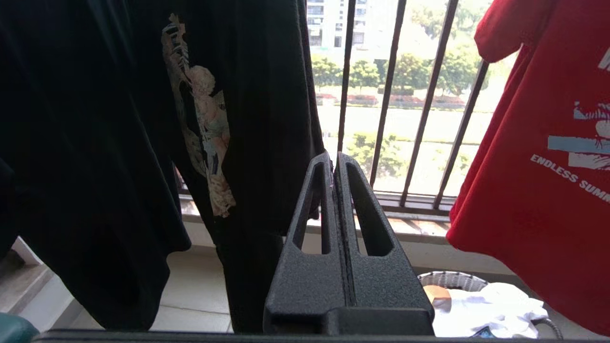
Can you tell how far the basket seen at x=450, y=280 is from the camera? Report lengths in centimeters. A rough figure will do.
Roughly 96cm.
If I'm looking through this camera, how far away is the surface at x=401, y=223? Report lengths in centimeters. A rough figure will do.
It's 122cm away.
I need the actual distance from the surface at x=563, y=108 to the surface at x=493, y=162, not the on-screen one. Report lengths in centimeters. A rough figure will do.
That's roughly 13cm.
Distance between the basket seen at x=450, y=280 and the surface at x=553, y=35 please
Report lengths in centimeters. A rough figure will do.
Just about 74cm.
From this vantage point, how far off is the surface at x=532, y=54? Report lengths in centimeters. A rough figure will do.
I'd estimate 49cm.
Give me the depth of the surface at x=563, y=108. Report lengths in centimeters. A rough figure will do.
It's 46cm away.
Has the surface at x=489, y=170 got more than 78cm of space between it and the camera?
no
